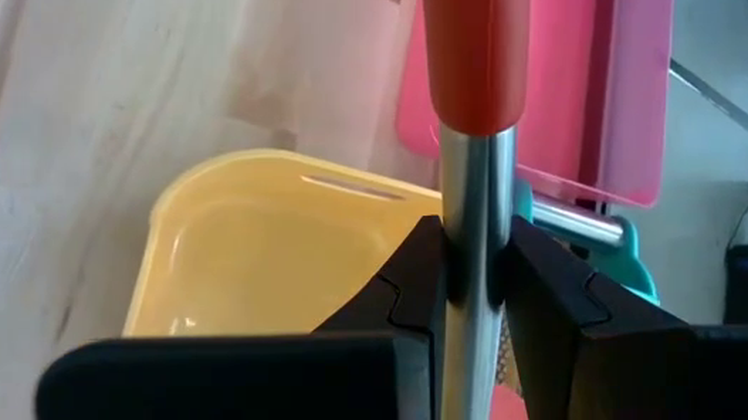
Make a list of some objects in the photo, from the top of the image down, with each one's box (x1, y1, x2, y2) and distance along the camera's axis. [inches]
- yellow plastic bin: [123, 149, 440, 336]; 9.0 in
- teal plastic object: [514, 180, 660, 305]; 11.7 in

